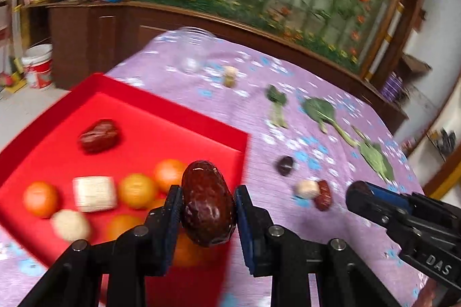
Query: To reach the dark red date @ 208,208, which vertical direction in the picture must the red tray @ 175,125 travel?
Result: down
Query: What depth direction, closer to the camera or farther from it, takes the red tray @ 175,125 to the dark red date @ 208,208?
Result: closer
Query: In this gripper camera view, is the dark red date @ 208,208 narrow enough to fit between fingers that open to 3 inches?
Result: yes
